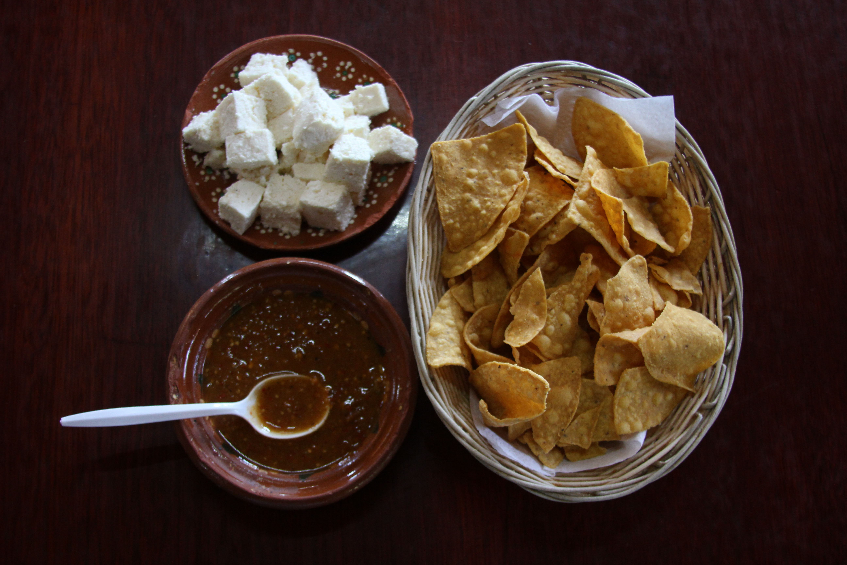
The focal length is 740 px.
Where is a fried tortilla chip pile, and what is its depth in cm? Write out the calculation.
Pixel: (569, 284)
Edges: (518, 113), (605, 451)
Size in pixels = √((605 − 518)² + (451 − 113)²) = 349 px
Real size ≈ 19.4 cm
Distance from the camera = focal length × real size / size in pixels = 740 × 19.4 / 349 = 41.1 cm
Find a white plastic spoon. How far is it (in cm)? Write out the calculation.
Pixel: (207, 408)
Edges: (59, 421), (328, 406)
Size in pixels = √((328 − 59)² + (421 − 406)²) = 269 px
Real size ≈ 14.9 cm
Distance from the camera = focal length × real size / size in pixels = 740 × 14.9 / 269 = 41.0 cm
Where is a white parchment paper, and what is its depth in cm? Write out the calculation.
Pixel: (561, 113)
Edges: (484, 118), (675, 125)
Size in pixels = √((675 − 484)² + (125 − 118)²) = 191 px
Real size ≈ 11.2 cm
Distance from the camera = focal length × real size / size in pixels = 740 × 11.2 / 191 = 43.4 cm
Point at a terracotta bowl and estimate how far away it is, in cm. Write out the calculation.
Pixel: (269, 479)
Edges: (278, 260), (305, 507)
Size in pixels = √((305 − 278)² + (507 − 260)²) = 248 px
Real size ≈ 14.3 cm
Distance from the camera = focal length × real size / size in pixels = 740 × 14.3 / 248 = 42.7 cm
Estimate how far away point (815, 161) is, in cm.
49.4
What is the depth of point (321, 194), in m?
0.439
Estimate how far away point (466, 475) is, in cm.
45.6
